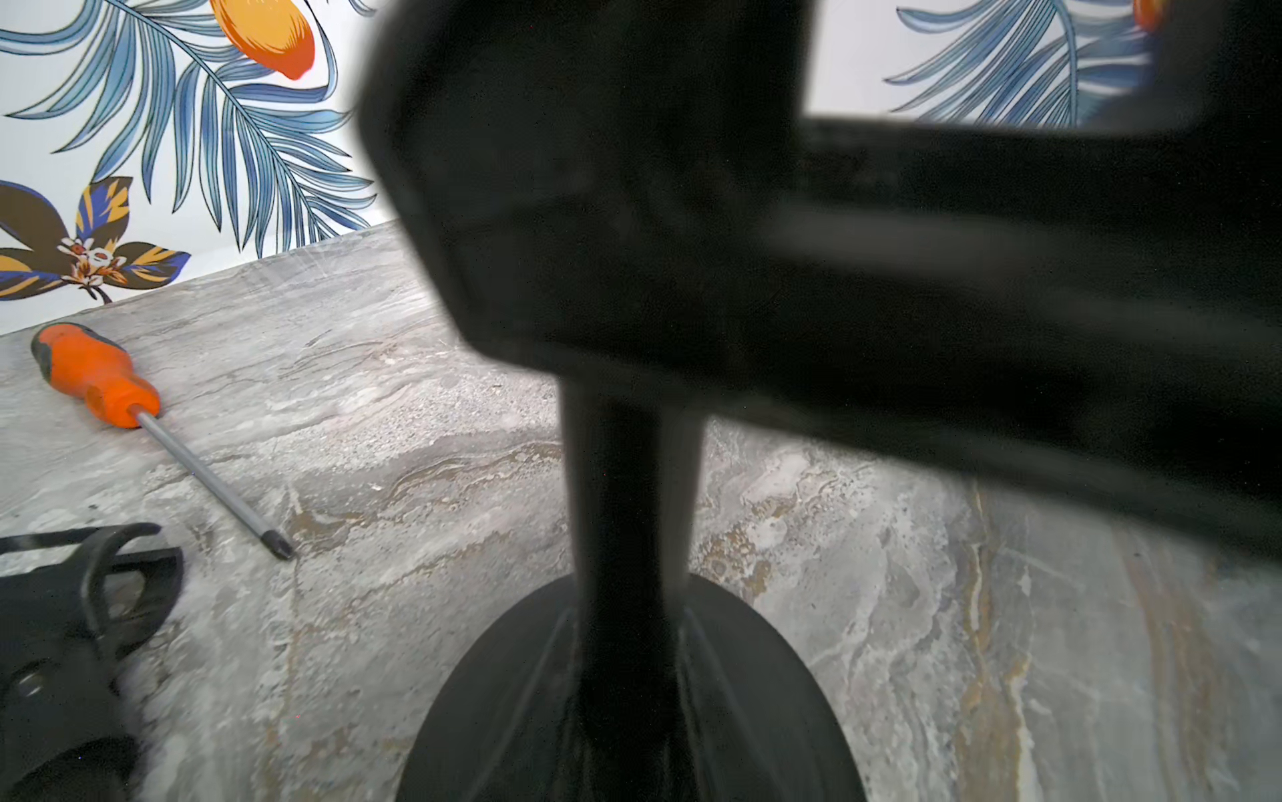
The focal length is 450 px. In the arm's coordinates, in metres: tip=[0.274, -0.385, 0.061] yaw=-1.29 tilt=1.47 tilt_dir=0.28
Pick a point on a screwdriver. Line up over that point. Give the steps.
Screwdriver: pixel (117, 399)
Where the gripper would land: (636, 745)
Offset right in the picture: about -0.259 m
Offset up in the picture: about 0.131 m
Picture right, in the arm's axes = (cos(yaw), sin(yaw)) = (cos(-1.29), sin(-1.29)) = (0.277, -0.961)
Picture up, in the arm's axes = (-sin(yaw), cos(yaw)) = (0.961, 0.277)
Move = offset right * picture right + offset up * picture up = -0.259 * (0.277, -0.961) + 0.131 * (0.961, 0.277) = (0.054, 0.285) m
Target = tip + move = (0.274, -0.385) + (0.054, 0.285) = (0.328, -0.100) m
Length of the move = sqrt(0.054^2 + 0.285^2) = 0.290 m
Lined up already (within 0.02 m)? 0.290 >= 0.02, so no
